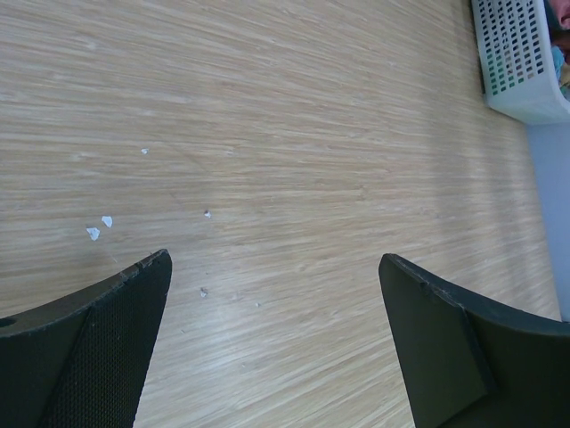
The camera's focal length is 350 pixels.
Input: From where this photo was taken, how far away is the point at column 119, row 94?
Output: 223 mm
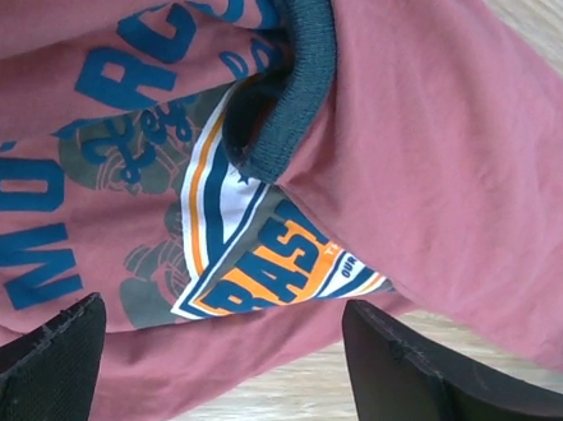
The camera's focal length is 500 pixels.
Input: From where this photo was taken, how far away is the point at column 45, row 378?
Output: 94 mm
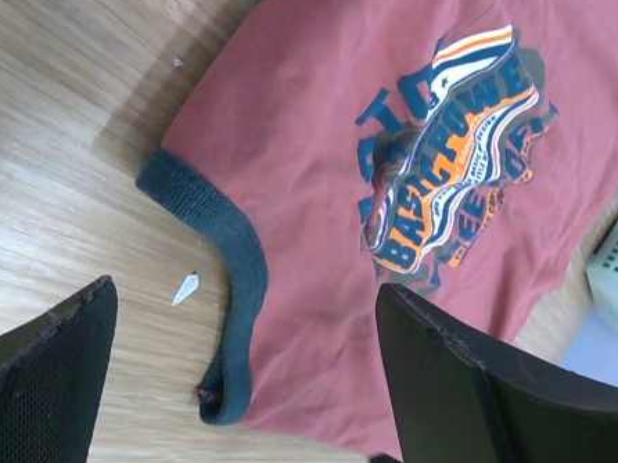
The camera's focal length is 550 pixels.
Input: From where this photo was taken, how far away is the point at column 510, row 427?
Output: 75 mm
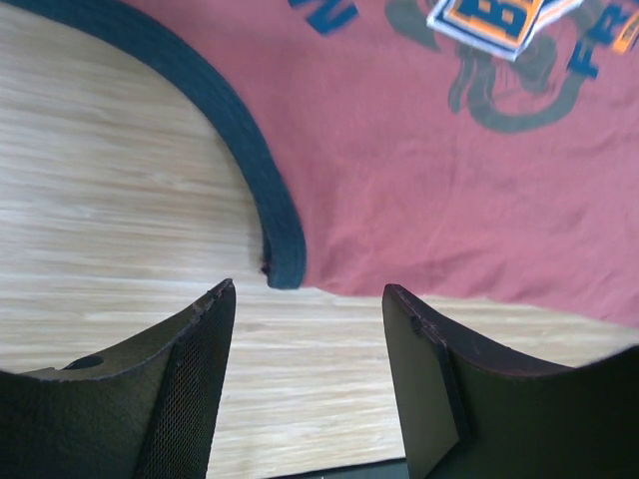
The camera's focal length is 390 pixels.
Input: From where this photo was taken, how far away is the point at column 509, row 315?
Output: 286 mm
